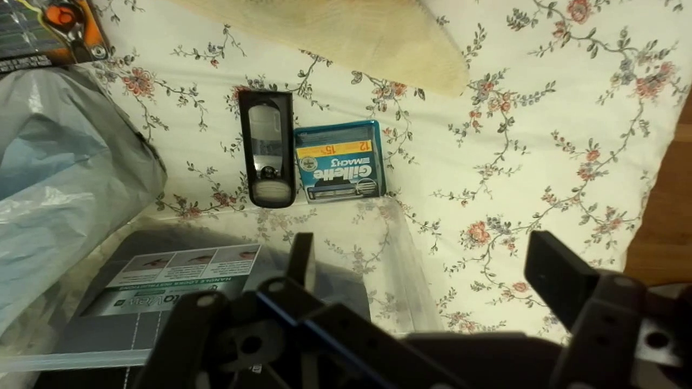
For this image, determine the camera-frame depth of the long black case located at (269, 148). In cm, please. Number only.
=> 47.6
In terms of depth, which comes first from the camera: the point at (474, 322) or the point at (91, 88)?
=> point at (91, 88)
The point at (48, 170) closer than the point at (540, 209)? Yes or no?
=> Yes.
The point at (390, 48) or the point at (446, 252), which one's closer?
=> point at (390, 48)
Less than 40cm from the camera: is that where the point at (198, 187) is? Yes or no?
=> No.
